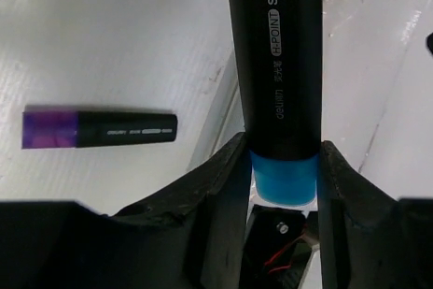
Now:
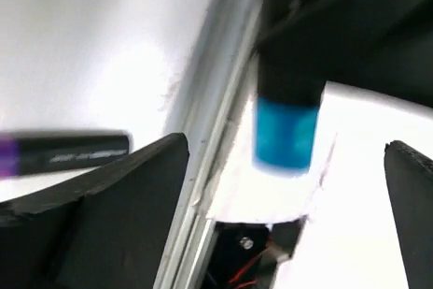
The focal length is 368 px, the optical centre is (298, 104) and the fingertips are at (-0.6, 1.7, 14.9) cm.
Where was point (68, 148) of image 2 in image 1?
[123, 123]
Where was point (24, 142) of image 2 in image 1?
[83, 115]
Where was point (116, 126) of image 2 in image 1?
[165, 105]
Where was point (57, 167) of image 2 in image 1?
[112, 141]
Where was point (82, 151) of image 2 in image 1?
[135, 127]
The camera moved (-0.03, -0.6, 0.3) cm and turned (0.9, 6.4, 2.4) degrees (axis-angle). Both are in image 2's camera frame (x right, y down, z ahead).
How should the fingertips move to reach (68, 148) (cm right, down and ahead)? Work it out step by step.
Same point in image 1: (123, 123)
Lens distortion: small
Corrected for the turn = (123, 123) rotated by (-0.9, -6.4, -2.4) degrees = (70, 139)
Shift in y = 139 − 148 = -9 px, too small to triangulate
Depth by eye ≈ 25.6 cm
Right of the camera ≈ -16.2 cm
Down from the camera ≈ 3.1 cm
From the fingertips = (right, down, depth) − fingertips = (-16.2, 3.1, 25.6) − (-0.6, 1.7, 14.9) = (-15.6, 1.4, 10.7) cm
Between the fingers? no
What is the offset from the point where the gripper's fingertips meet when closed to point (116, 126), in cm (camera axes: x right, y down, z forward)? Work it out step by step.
Same point in image 1: (165, 105)
Lens distortion: small
Corrected for the turn = (165, 105) rotated by (-0.9, -6.4, -2.4) degrees = (117, 118)
Shift in y = 118 − 126 = -8 px, too small to triangulate
Depth by eye ≈ 28.6 cm
Right of the camera ≈ -14.3 cm
Down from the camera ≈ 1.7 cm
From the fingertips = (right, down, depth) − fingertips = (-14.3, 1.7, 28.6) − (-0.6, 1.7, 14.9) = (-13.7, 0.0, 13.7) cm
Between the fingers? no
